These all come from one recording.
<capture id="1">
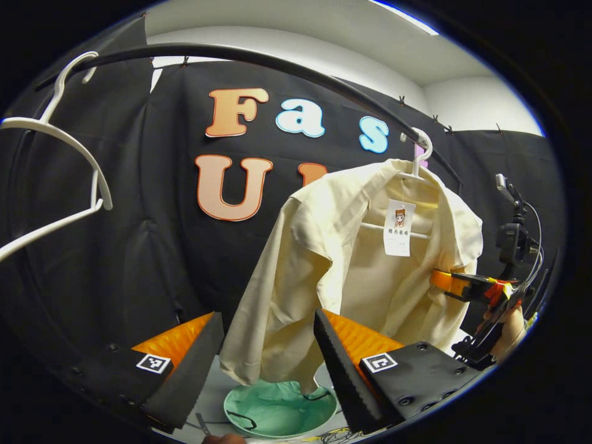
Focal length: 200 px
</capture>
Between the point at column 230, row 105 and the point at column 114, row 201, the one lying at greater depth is the point at column 230, row 105.
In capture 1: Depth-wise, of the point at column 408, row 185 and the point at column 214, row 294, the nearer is the point at column 408, row 185.
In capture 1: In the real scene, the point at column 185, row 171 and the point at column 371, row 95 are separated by 113.4 cm, point to point.
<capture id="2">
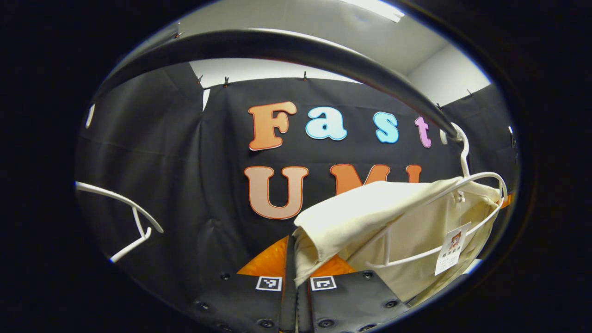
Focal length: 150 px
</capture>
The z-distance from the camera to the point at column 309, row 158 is 74.5 cm.
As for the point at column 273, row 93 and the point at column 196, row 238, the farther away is the point at column 273, row 93.
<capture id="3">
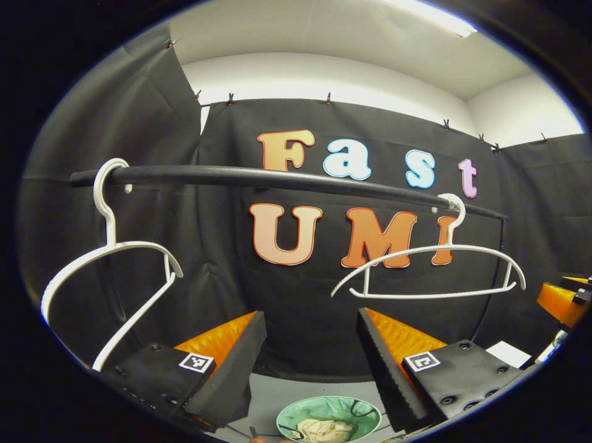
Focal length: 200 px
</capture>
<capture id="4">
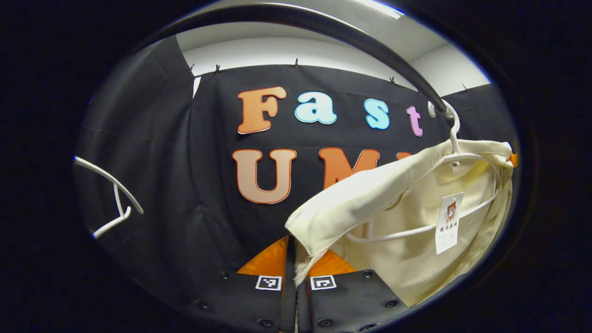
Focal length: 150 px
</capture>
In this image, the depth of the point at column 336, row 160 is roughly 72.8 cm.
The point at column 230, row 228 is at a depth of 75.0 cm.
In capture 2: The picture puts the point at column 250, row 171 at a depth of 74.8 cm.
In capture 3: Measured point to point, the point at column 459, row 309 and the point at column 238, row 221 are 139.8 cm apart.
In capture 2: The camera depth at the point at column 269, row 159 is 75.4 cm.
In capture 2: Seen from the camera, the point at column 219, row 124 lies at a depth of 80.9 cm.
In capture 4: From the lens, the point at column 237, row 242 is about 75.6 cm away.
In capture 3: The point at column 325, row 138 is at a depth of 91.8 cm.
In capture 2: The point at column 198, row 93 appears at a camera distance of 75.9 cm.
